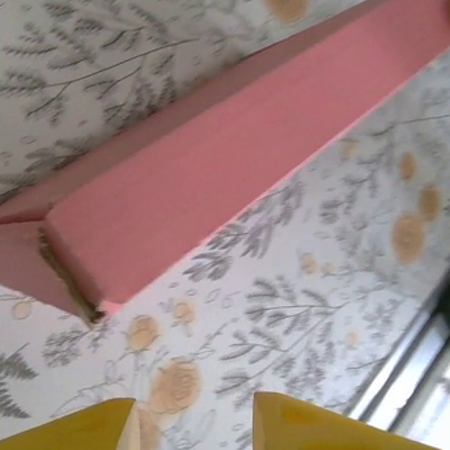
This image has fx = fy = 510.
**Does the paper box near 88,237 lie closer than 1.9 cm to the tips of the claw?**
No

